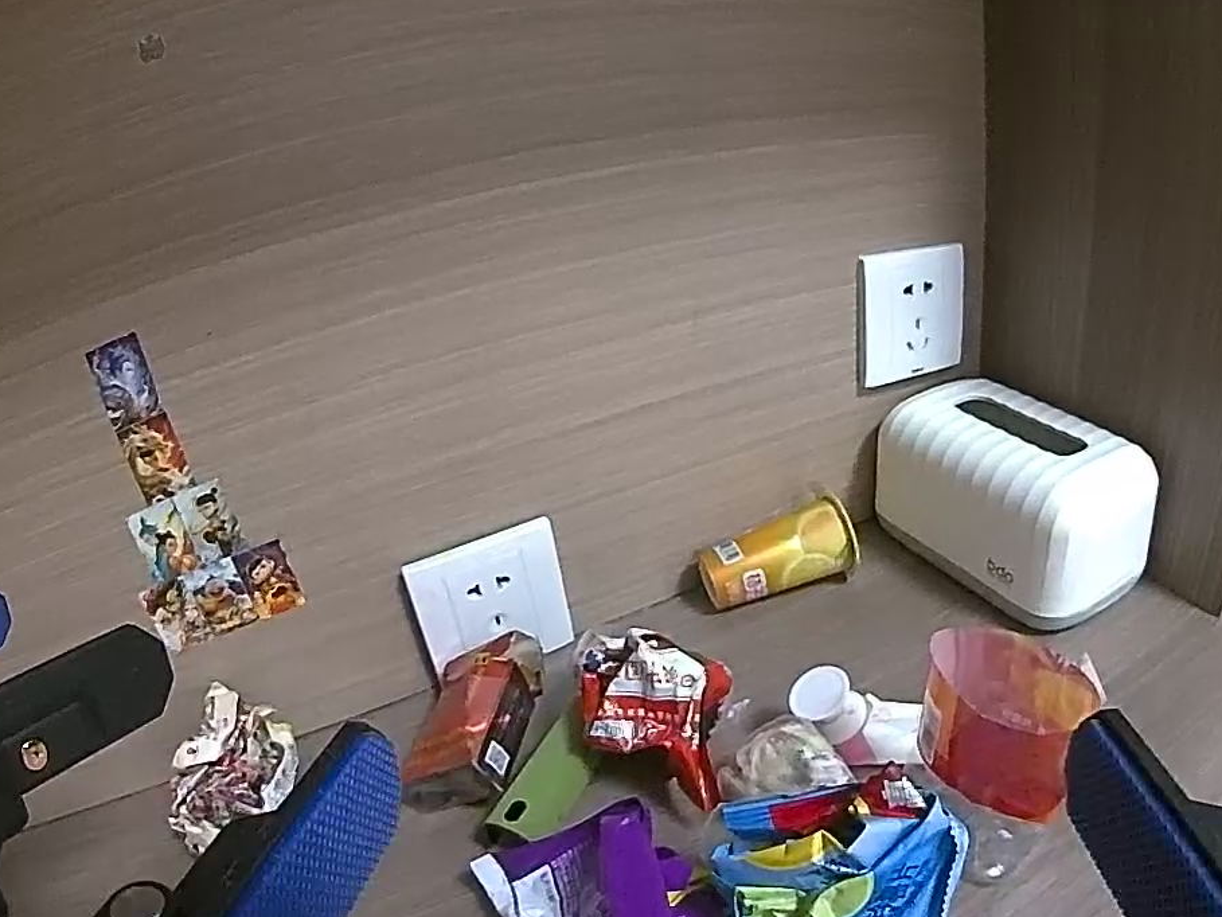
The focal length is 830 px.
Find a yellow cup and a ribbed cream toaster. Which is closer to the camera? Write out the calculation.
Yellow cup: pixel (779, 551), depth ≈ 48.6 cm
Ribbed cream toaster: pixel (1018, 502), depth ≈ 43.3 cm
Depths: 43.3 < 48.6
Closer to the camera: ribbed cream toaster
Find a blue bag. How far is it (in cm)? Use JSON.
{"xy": [863, 905], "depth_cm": 25.3}
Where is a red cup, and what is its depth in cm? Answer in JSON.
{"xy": [998, 724], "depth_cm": 27.2}
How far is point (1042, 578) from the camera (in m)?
0.43
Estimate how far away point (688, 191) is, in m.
0.41
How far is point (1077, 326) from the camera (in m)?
0.48
